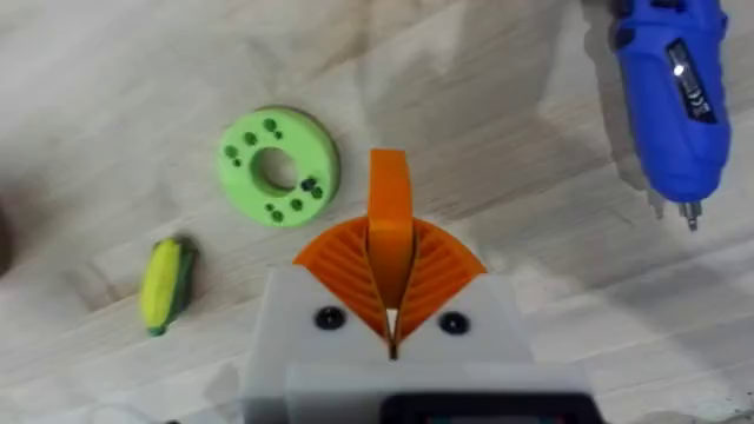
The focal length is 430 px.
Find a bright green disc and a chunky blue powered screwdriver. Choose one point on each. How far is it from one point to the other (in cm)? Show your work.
Bright green disc: at (276, 128), depth ~ 30.9 cm
Chunky blue powered screwdriver: at (668, 30), depth ~ 22.6 cm
Offset across the image ~ 22.9 cm
Depth offset = 30.9 - 22.6 = 8.3 cm
Total distance = sqrt(offset across the image**2 + depth offset**2) = sqrt(22.9**2 + 8.3**2) = 24.4 cm
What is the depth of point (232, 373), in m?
0.415
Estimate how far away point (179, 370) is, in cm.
42.5
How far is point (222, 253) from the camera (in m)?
0.371
